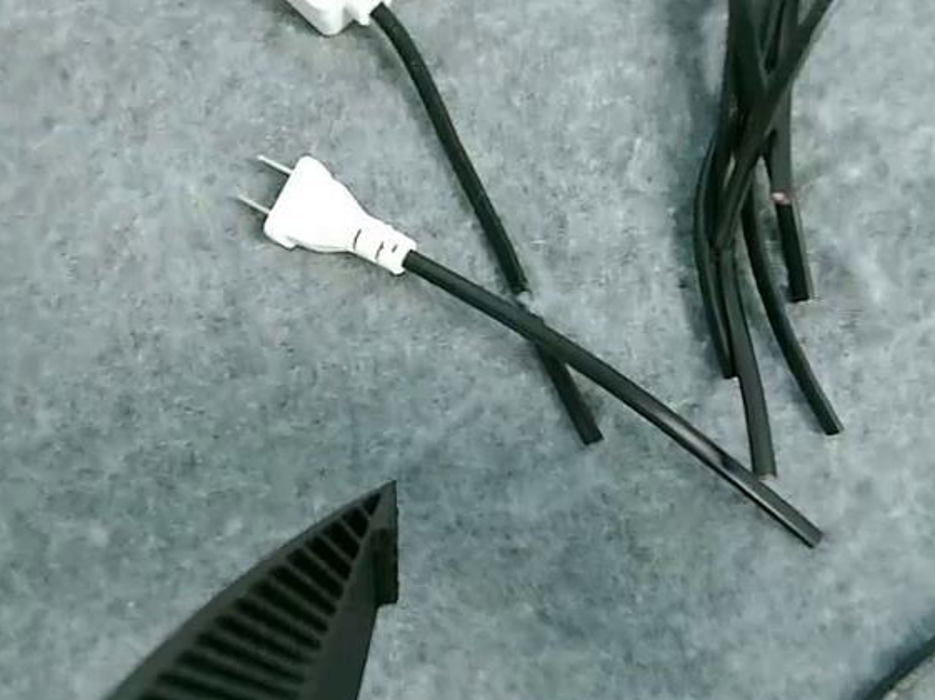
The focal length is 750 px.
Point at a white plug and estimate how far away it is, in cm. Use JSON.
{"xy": [315, 215], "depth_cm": 19.9}
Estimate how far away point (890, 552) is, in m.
0.185
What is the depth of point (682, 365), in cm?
19.5
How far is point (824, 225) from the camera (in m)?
0.193
